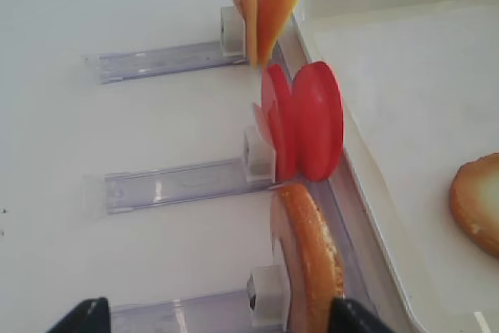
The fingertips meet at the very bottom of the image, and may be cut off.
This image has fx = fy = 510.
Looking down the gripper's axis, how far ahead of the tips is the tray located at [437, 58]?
38.0 cm
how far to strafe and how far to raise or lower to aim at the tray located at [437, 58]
right: 20.6 cm / up: 1.9 cm
